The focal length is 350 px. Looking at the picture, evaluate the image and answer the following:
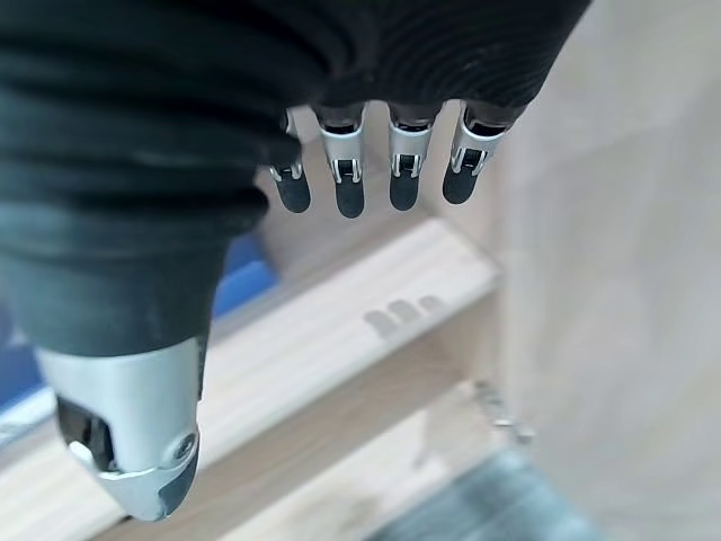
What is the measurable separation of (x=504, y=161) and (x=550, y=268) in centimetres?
7.3

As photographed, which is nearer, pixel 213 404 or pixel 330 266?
pixel 213 404

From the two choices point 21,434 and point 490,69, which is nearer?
point 490,69

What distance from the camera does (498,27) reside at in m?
0.059

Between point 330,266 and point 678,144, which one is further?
point 330,266

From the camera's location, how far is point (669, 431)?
22.1cm

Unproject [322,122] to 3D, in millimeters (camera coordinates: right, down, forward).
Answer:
(-7, -57, 124)

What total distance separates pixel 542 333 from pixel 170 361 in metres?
0.279

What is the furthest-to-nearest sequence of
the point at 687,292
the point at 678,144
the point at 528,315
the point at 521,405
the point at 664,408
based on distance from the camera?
the point at 521,405, the point at 528,315, the point at 664,408, the point at 687,292, the point at 678,144

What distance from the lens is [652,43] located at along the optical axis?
0.116 metres

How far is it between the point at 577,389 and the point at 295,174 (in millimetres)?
269

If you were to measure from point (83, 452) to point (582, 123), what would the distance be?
0.656 feet

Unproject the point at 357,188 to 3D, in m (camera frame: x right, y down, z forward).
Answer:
(0.007, -0.044, 0.158)

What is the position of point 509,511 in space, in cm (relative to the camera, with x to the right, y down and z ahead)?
(24.3, 32.5, 51.9)

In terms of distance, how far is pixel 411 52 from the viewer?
0.062 m

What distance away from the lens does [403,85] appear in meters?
0.069

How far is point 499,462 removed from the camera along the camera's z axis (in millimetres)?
554

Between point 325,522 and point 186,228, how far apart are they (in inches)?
23.31

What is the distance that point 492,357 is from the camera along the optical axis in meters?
0.374

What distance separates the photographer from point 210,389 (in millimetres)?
273

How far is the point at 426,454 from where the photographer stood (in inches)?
21.24

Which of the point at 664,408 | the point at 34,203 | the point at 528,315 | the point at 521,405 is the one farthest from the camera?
the point at 521,405

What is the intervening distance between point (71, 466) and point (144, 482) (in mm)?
275
